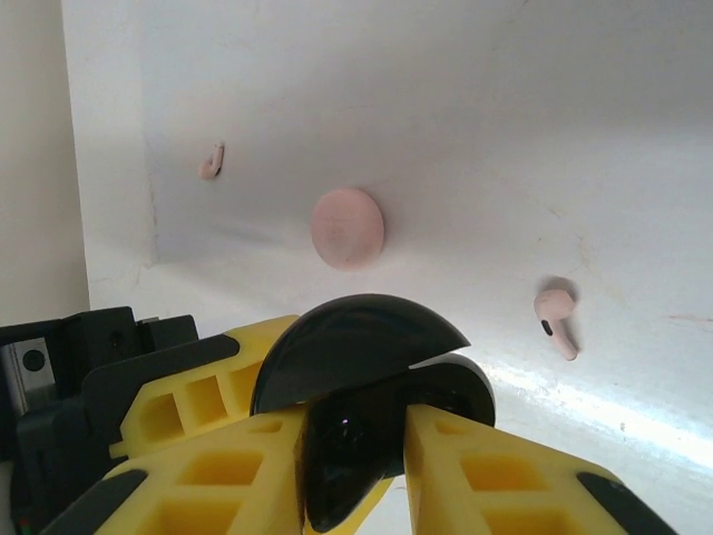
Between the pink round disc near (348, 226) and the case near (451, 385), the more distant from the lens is the pink round disc.
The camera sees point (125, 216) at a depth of 47.7 cm.
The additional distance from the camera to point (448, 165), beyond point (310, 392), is 14.3 cm.
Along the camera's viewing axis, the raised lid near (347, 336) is 8.2 cm out.
